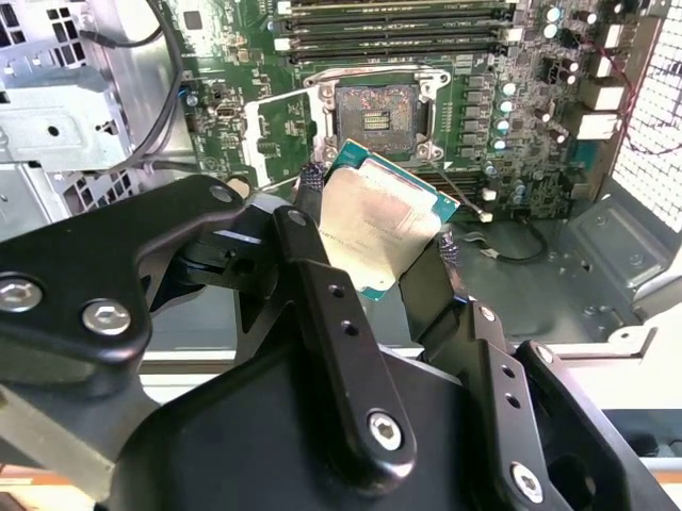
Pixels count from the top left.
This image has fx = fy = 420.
How much is the distance from pixel (505, 16) to the cpu cover at (279, 133)? Round it.
7 in
Report the depth value at pixel (545, 212). Round it.
14 in
How far back from the lens is the cpu cover at (279, 133)? Round it.
13 in
Estimate the distance from the camera to pixel (220, 234). Round it.
4 in
what depth is pixel (32, 226) at
Round it.
11 in
